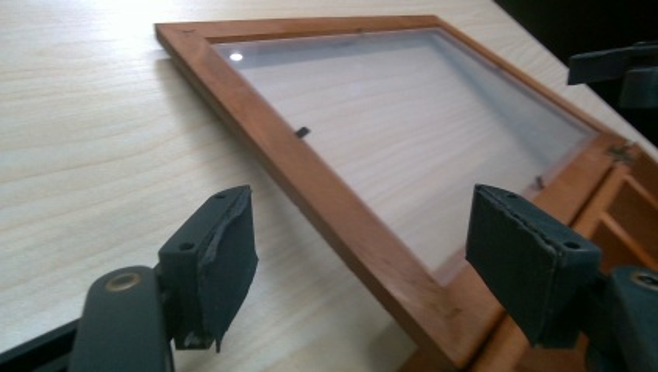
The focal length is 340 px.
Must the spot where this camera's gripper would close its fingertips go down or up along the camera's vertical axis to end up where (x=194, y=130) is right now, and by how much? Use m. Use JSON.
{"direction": "up", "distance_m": 0.033}

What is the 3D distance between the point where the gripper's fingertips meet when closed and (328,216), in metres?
0.01

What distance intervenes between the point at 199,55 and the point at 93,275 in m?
0.11

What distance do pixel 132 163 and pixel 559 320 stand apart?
0.15m

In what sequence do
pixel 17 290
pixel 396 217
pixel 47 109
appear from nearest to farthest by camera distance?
pixel 17 290 < pixel 47 109 < pixel 396 217

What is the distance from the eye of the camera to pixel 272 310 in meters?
0.13

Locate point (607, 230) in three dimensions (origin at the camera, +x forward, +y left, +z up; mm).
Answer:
(160, -135, -22)

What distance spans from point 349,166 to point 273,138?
68 mm

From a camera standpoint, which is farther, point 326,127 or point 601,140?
point 601,140

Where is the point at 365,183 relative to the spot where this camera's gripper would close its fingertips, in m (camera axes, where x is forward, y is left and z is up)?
(0.072, -0.010, 0.008)

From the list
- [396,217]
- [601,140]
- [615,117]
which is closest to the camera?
[396,217]

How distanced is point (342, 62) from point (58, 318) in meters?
0.21

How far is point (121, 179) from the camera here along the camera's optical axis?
0.13m

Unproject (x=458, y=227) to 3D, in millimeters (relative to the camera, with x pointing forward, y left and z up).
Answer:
(184, -72, -23)

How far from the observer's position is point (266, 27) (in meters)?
0.21

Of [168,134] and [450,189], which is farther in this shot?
[450,189]

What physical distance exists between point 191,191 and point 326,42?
6.17 inches

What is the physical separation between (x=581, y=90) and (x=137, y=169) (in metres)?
0.52

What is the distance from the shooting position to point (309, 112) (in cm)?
19.8

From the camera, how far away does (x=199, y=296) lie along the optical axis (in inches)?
2.45

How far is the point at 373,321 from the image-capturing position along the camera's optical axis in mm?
145

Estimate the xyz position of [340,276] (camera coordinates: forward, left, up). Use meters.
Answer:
(0.150, -0.006, -0.041)

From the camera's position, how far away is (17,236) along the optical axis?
0.11 meters

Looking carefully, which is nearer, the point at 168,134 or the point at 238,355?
the point at 238,355

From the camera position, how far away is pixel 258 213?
5.91 inches

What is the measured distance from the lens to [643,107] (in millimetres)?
206

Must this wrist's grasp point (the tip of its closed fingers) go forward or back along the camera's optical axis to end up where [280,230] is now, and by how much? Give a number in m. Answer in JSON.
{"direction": "forward", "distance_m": 0.038}
